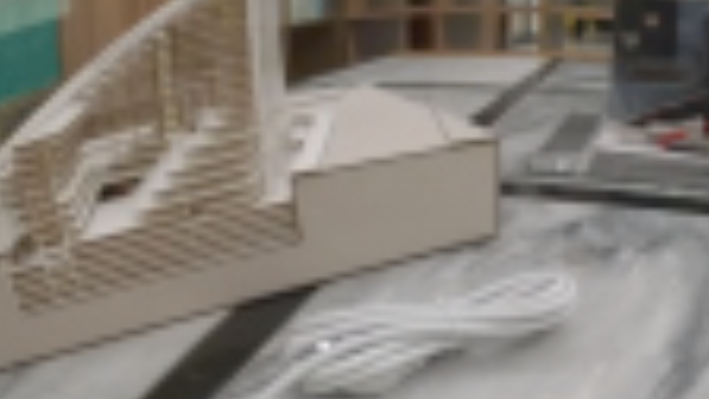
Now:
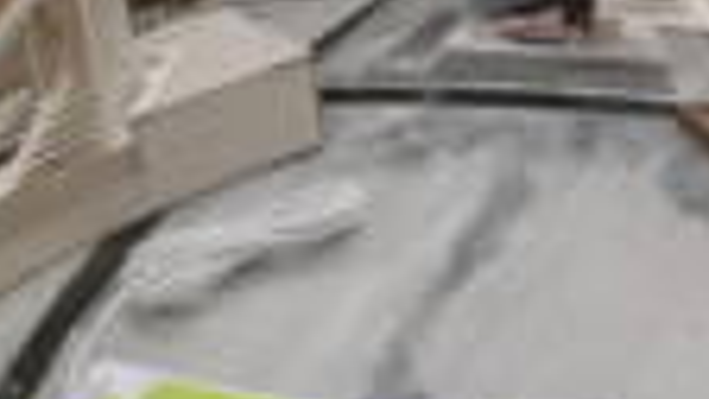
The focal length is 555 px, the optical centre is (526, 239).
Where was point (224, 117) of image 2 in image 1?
[400, 190]
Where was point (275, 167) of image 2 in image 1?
[446, 253]
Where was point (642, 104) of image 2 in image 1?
out of view
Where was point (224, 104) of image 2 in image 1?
[402, 176]
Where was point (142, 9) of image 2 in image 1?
hidden
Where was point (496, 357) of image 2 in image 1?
out of view
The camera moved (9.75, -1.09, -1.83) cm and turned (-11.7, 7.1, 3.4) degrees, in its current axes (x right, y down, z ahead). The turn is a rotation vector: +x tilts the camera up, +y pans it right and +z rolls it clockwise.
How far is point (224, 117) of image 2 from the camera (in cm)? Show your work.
In image 1: (400, 190)
Lens distortion: too large to triangulate
Estimated depth ≈ 39.5 cm
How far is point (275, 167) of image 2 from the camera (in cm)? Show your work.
In image 1: (446, 253)
Lens distortion: too large to triangulate
Estimated depth ≈ 44.6 cm
